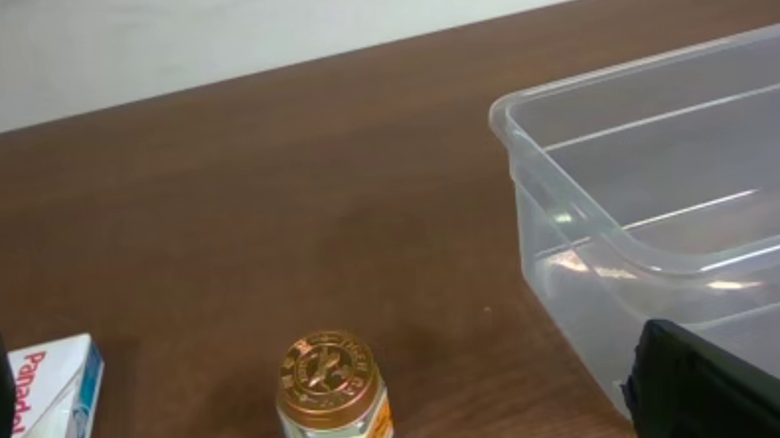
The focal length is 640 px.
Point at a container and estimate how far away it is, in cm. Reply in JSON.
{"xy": [332, 389], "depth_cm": 23.6}
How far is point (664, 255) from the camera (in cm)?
20.0
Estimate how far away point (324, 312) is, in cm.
33.9
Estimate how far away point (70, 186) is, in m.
0.501
